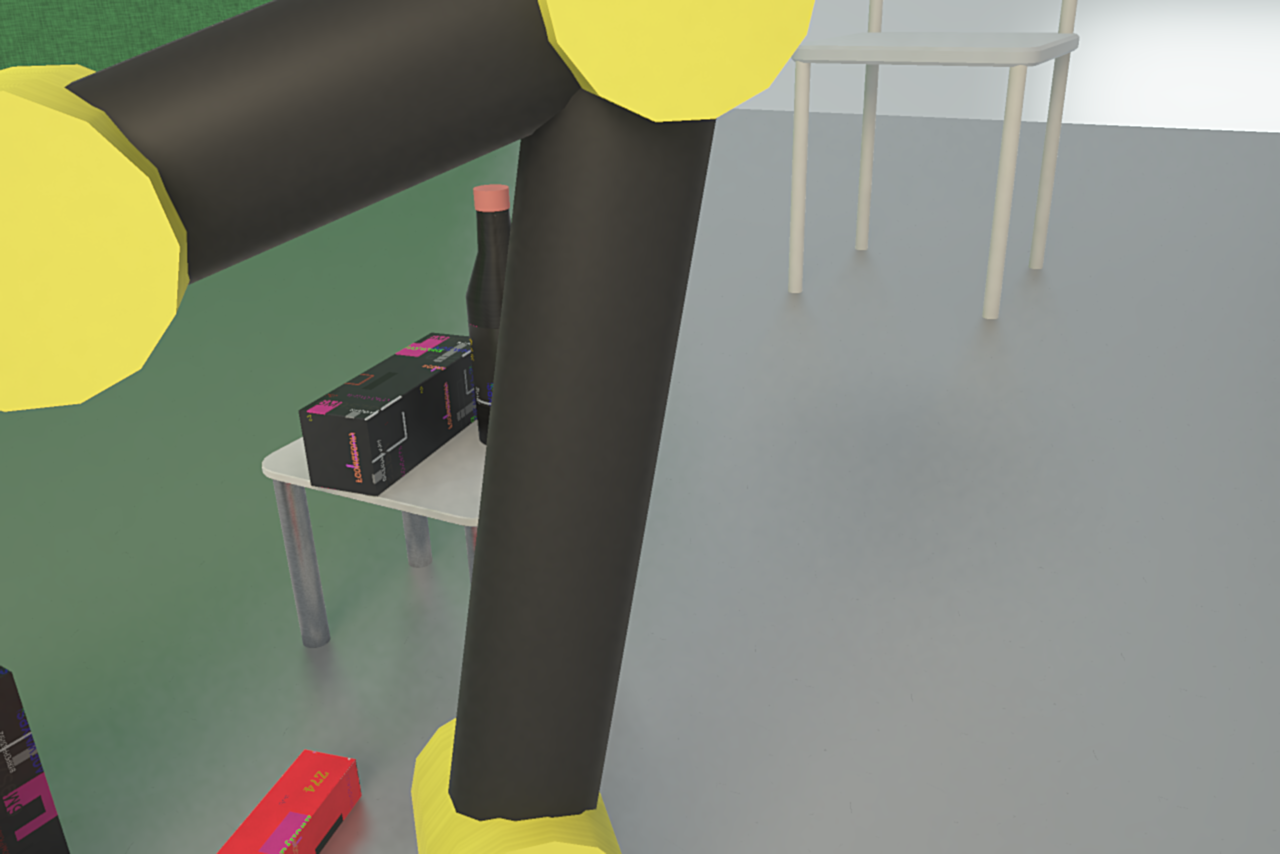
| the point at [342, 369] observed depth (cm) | 172.4 |
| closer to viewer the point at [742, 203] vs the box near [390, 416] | box near [390, 416] |
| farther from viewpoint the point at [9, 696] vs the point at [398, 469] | point at [398, 469] |
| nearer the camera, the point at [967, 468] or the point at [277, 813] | point at [277, 813] |
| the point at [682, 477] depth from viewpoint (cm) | 132.6 |
